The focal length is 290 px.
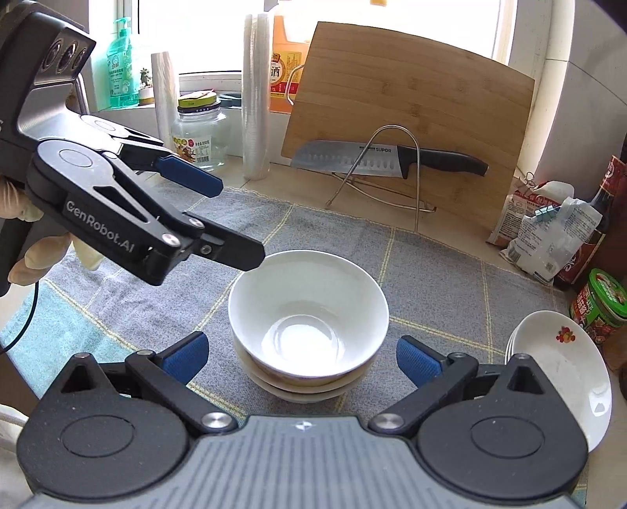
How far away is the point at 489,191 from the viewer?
0.34 metres

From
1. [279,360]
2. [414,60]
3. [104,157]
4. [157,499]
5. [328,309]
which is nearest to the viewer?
[157,499]

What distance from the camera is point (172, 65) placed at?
16.62 inches

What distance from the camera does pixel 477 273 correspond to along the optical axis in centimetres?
36.2

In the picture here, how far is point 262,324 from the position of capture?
220mm

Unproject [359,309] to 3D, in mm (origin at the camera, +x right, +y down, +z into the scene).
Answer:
(44, 32, 220)

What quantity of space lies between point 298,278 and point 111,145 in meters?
0.17

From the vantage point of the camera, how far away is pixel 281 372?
156 millimetres

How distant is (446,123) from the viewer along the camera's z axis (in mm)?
338

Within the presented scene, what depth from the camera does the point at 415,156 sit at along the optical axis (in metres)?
0.36

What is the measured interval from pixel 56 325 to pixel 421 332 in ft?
1.39

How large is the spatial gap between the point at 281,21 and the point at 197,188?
41.3 cm

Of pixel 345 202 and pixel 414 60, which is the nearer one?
pixel 414 60

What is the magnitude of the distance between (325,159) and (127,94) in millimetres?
630

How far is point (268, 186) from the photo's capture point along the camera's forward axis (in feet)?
1.60

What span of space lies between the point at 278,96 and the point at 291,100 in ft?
0.09

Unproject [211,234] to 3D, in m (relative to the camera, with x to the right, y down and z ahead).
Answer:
(-0.042, -0.015, 0.130)

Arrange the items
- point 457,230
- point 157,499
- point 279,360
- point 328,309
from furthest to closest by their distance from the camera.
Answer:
point 457,230 → point 328,309 → point 279,360 → point 157,499

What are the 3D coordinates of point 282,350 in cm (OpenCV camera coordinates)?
(-1.5, 6.3, 21.8)

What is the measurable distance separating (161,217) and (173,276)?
239 millimetres

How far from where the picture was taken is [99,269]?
0.32 meters

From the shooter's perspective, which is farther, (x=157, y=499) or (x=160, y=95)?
(x=160, y=95)

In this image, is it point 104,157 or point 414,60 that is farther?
point 414,60
